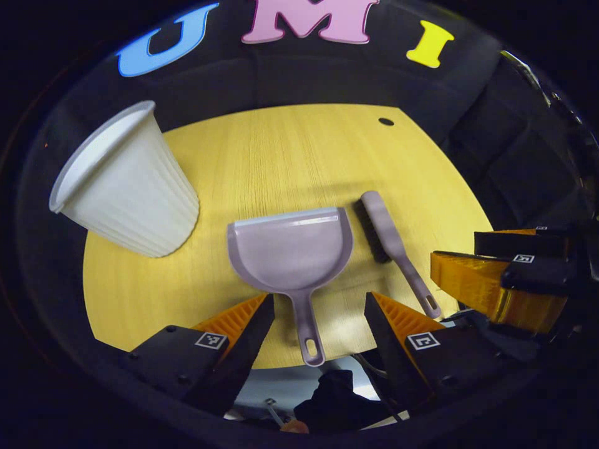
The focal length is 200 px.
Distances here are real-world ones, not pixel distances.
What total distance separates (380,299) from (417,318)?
0.03 meters

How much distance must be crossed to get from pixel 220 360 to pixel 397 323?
0.09m

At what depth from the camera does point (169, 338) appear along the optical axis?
0.07 m

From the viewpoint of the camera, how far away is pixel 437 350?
0.05 m

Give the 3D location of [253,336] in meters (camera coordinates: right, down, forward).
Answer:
(-0.030, 0.078, 0.103)

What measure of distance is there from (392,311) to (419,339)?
39mm

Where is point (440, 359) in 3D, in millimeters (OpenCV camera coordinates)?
(55, 62, 46)

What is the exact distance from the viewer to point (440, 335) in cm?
6.2

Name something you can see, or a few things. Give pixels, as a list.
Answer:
- light wooden desktop (287, 156)

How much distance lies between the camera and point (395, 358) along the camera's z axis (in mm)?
67

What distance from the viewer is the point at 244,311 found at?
11.3cm

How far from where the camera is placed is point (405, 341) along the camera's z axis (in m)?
0.07

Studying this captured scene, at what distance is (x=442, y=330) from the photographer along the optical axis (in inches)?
2.56

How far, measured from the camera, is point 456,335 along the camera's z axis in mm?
57
